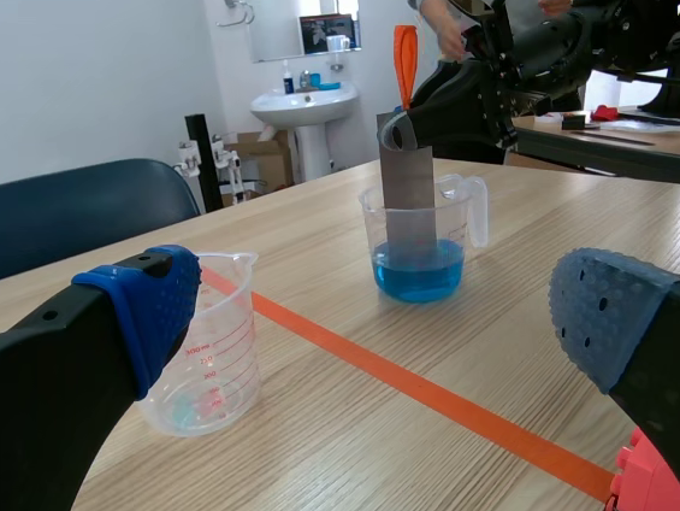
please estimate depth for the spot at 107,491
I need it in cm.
24.5
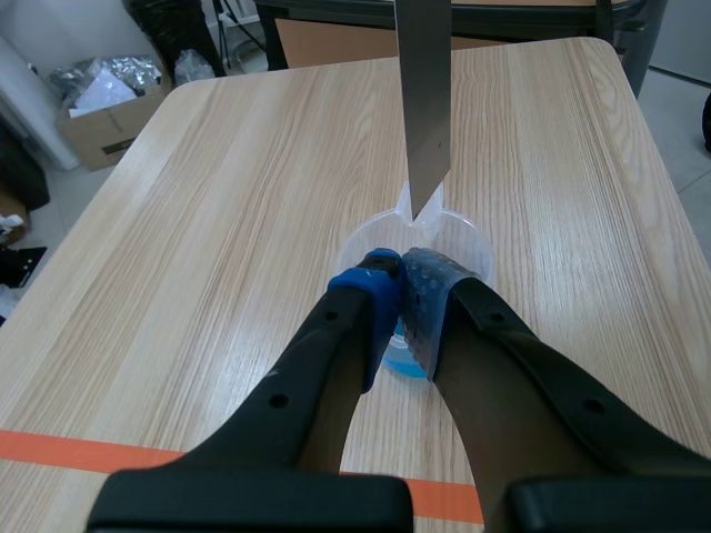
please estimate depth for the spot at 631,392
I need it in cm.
27.3
